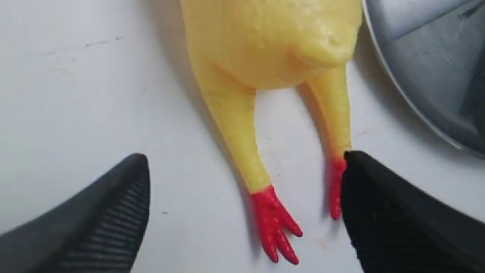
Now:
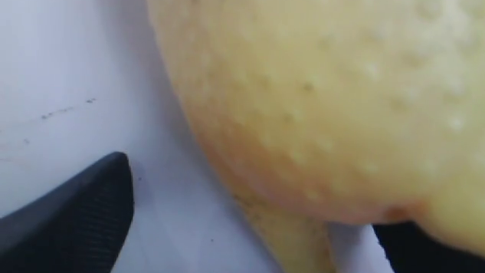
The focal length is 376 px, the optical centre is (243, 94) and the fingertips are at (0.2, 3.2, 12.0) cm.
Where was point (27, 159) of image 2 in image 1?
[72, 69]
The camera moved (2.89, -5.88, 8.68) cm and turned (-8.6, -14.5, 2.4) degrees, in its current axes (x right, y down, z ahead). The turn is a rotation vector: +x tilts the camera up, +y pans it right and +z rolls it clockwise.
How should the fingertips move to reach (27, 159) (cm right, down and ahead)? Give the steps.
In image 1: (72, 69)
Lens distortion: small
Corrected for the turn = (72, 69) rotated by (8.6, 14.5, -2.4) degrees = (173, 20)
Shift in x = 173 − 27 = 146 px
Pixels from centre = 173 − 243 = -70 px
Depth = (focal length × move right − pixels from centre × move ahead) ÷ shift = (376 × 2.89 − (-70) × 8.68) ÷ 146 = (1086.64 − (-607.6)) ÷ 146 = 1694.24 ÷ 146 = 11.6 cm
Right of the camera = (x − centre x) × depth ÷ focal length = (27 − 243) × 11.6 ÷ 376 = -6.7 cm
Down from the camera = (y − centre y) × depth ÷ focal length = (159 − 94) × 11.6 ÷ 376 = 2.0 cm
From the fingertips = (right, down, depth) − fingertips = (-6.7, 2.0, 11.6) − (0.2, 3.2, 12.0) = (-6.9, -1.2, -0.4) cm
Between the fingers? no
